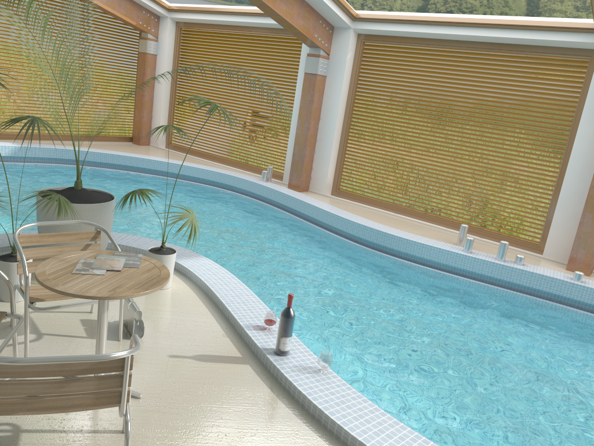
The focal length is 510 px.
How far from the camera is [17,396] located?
227 cm

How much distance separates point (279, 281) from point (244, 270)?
46cm

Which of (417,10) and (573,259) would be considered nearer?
(573,259)

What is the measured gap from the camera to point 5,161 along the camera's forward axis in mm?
9770

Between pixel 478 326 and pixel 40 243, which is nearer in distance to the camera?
pixel 40 243

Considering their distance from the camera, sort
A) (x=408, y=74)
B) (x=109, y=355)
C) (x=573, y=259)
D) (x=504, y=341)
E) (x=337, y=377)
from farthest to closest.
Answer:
(x=408, y=74), (x=573, y=259), (x=504, y=341), (x=337, y=377), (x=109, y=355)

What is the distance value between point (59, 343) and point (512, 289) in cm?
557

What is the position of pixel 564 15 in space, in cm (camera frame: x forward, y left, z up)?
(1465, -761, 589)

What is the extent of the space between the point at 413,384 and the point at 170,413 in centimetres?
204

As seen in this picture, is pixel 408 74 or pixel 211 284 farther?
pixel 408 74

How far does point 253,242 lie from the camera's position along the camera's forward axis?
7138mm

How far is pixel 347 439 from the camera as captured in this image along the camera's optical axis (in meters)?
2.83

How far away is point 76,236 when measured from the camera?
3573mm

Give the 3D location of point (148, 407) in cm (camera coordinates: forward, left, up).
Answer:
(290, 84, -104)

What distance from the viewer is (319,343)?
4.52m

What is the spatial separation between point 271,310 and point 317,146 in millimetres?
6345

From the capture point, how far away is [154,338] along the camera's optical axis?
3655mm

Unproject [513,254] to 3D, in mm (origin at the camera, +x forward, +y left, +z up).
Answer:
(7598, -3200, -467)

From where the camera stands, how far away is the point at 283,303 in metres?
5.25

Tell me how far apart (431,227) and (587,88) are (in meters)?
3.01

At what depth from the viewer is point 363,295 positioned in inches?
228

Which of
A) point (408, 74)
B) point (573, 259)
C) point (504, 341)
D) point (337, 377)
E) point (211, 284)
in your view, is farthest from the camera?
point (408, 74)

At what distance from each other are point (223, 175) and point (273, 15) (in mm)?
3283
